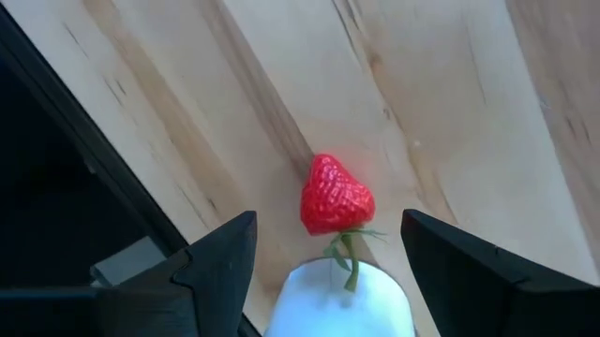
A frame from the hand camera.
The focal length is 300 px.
nearer the camera? the small white cup near x=339, y=301 or point x=286, y=282
the small white cup near x=339, y=301
Check which of point x=451, y=255 and point x=152, y=222 is farther from the camera.
point x=152, y=222
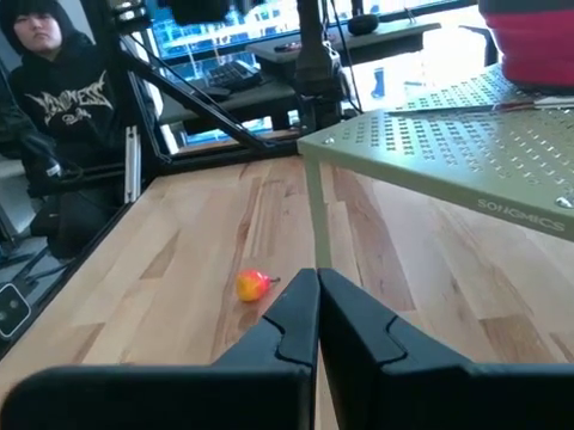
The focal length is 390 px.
nearer the camera? the black hoodie near x=52, y=84 or point x=551, y=318
point x=551, y=318
Check which of point x=255, y=176 and point x=240, y=117 is farther from the camera.
point x=240, y=117
